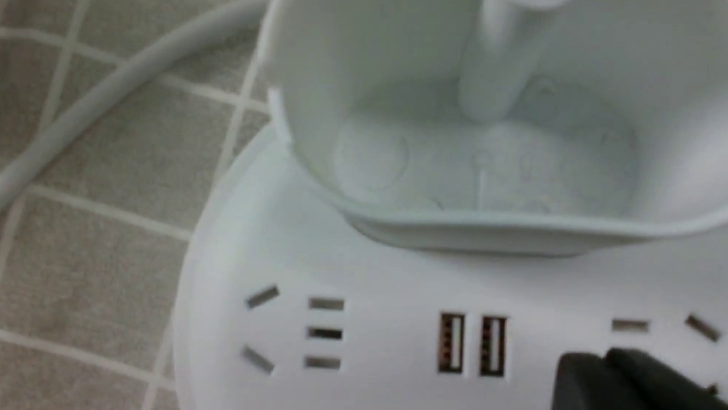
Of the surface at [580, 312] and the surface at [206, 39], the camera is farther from the surface at [206, 39].
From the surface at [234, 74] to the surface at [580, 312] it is eleven centimetres.
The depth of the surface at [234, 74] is eighteen centimetres.
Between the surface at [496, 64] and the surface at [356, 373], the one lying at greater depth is the surface at [356, 373].
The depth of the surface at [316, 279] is fourteen centimetres.
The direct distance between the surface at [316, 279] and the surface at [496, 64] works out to six centimetres.
